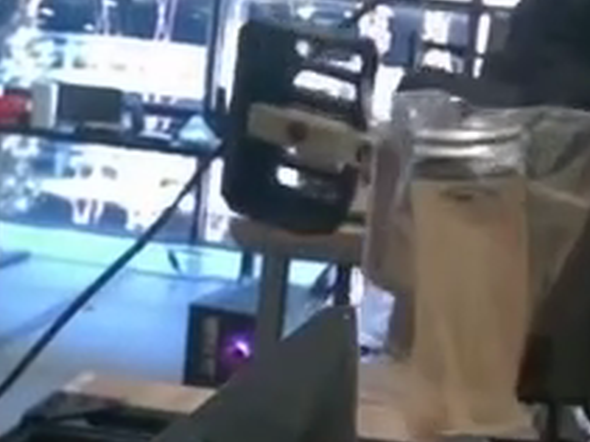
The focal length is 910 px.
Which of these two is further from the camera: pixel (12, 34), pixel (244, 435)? pixel (12, 34)
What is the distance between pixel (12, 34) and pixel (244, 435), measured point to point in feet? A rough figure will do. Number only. 16
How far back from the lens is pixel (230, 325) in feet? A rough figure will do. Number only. 8
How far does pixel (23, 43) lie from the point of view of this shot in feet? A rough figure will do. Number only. 16
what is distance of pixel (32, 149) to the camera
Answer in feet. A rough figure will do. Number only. 16
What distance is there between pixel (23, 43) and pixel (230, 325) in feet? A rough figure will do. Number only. 9
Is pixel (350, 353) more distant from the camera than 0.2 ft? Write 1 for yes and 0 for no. 1
